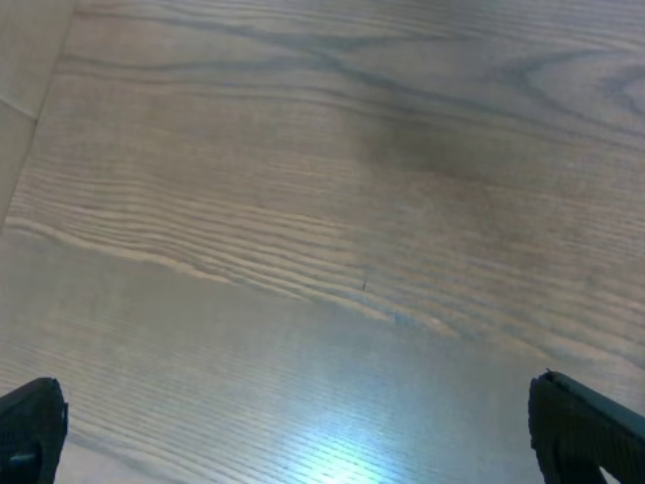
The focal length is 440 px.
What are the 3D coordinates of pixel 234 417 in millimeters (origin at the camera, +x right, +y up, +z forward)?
(-83, -166, 409)

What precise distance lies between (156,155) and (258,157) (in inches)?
4.68

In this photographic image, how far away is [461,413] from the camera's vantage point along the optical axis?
376mm

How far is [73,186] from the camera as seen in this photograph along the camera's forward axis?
488 millimetres

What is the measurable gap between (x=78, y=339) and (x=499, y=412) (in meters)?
0.42

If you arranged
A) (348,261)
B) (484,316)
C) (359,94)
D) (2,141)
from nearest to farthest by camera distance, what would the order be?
1. (484,316)
2. (348,261)
3. (359,94)
4. (2,141)

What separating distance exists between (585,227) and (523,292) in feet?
0.26

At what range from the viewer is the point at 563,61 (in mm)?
417

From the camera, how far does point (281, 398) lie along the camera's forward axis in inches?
15.91

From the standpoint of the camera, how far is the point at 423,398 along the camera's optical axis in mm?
384

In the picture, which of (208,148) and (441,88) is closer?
(441,88)

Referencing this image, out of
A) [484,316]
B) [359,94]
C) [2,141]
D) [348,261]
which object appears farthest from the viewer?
[2,141]

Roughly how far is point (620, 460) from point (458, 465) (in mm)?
343

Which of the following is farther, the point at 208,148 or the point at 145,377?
the point at 208,148

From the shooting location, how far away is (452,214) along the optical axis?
40.9 centimetres

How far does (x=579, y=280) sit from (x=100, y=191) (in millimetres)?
490

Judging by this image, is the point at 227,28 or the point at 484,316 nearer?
the point at 484,316

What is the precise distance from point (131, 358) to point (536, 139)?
17.69 inches

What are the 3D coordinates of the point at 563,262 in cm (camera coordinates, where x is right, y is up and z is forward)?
(21.1, -1.8, 38.5)

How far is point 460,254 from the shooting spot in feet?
1.32

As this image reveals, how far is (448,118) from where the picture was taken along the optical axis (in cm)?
42.6

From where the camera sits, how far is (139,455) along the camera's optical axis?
0.42 meters

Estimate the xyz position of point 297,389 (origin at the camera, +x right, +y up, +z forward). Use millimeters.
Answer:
(-23, -136, 403)
